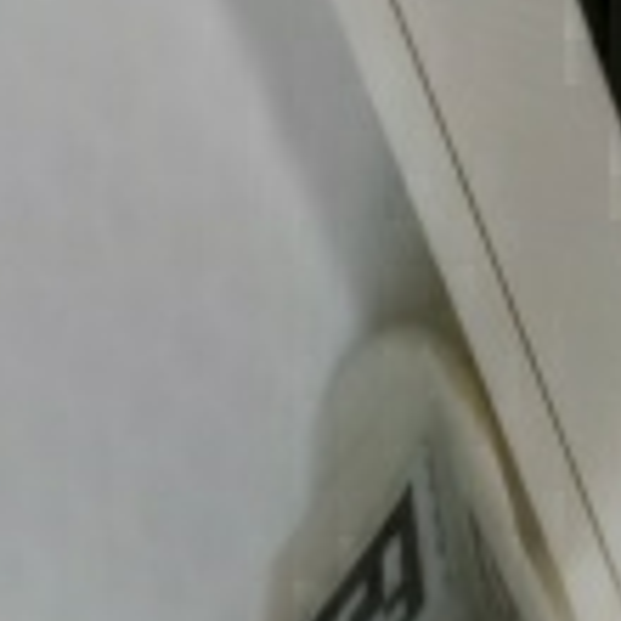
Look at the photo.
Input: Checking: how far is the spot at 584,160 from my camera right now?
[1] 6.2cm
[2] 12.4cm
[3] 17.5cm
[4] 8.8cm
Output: 2
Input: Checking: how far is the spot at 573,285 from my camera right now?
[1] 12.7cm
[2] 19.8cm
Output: 1
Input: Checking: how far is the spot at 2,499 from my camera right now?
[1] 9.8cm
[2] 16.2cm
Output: 2
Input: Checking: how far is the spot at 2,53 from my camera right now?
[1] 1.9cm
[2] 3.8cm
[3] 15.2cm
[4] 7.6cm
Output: 3
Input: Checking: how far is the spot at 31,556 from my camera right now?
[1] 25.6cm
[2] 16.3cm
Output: 2
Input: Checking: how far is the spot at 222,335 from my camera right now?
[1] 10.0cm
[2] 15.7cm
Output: 2
